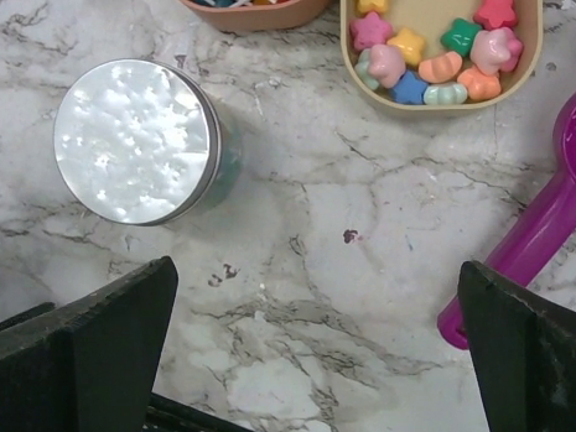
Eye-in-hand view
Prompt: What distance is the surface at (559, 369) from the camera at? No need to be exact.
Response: ~0.08 m

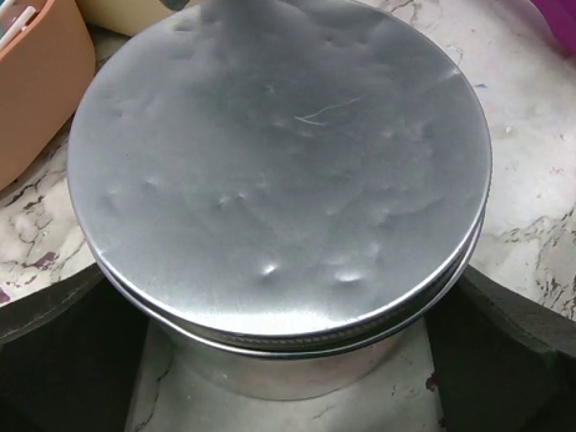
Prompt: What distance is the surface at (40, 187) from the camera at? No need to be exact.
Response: ~0.17 m

